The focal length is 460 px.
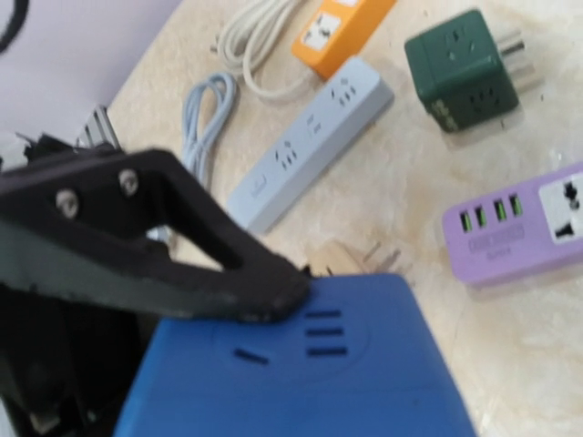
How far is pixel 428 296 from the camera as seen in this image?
30.2 centimetres

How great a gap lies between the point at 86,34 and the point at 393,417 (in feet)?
2.492

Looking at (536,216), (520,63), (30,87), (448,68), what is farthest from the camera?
(30,87)

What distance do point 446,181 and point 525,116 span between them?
0.071 metres

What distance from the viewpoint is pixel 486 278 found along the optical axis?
0.252m

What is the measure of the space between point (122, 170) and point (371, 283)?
0.075 metres

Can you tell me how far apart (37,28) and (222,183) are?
42.7 cm

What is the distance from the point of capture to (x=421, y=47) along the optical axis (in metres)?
0.290

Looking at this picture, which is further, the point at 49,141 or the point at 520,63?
the point at 49,141

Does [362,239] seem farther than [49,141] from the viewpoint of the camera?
No

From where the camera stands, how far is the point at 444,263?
30.2cm

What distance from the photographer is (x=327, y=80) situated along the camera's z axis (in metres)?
0.421

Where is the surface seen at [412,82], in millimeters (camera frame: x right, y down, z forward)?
(101, -110, 360)

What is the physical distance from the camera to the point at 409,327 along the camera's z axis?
0.306 ft

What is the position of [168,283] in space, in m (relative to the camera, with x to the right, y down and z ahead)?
(-0.024, 0.013, 0.091)

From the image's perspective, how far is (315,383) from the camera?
0.075 metres

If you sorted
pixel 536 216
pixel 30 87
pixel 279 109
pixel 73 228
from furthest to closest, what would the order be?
pixel 30 87, pixel 279 109, pixel 536 216, pixel 73 228

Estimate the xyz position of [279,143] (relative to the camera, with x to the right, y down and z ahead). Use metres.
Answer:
(-0.007, -0.065, 0.396)

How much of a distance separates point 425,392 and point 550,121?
0.895 ft

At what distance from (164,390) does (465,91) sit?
0.865 ft

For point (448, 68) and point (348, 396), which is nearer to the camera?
point (348, 396)

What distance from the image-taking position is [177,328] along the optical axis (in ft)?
0.309

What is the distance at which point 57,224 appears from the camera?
100mm
